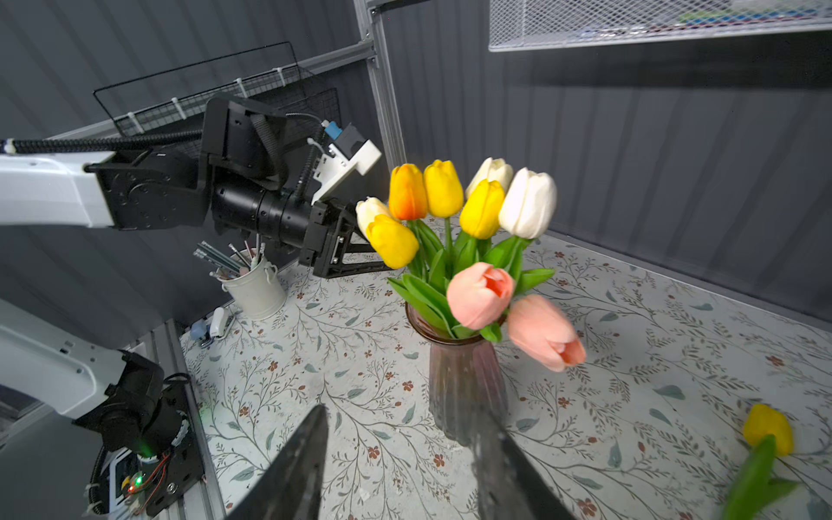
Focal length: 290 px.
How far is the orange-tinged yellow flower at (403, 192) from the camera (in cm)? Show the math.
Physical size ≈ 2.9 cm
Edges: (390, 192), (425, 192)
Apparent size = 425 - 390 = 35 px
Depth = focal length · physical size / apparent size = 290 · 2.9 / 35 = 24.0 cm
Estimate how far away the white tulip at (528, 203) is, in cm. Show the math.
Physical size ≈ 3.4 cm
Edges: (506, 195), (553, 213)
Apparent size = √((553 - 506)² + (213 - 195)²) = 50 px
Depth = focal length · physical size / apparent size = 290 · 3.4 / 50 = 19.7 cm
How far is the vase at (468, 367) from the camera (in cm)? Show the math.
Physical size ≈ 7.8 cm
Edges: (429, 377), (497, 360)
Apparent size = √((497 - 429)² + (377 - 360)²) = 70 px
Depth = focal length · physical size / apparent size = 290 · 7.8 / 70 = 32.3 cm
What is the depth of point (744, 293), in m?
0.455
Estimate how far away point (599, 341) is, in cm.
43.4
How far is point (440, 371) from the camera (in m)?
0.314
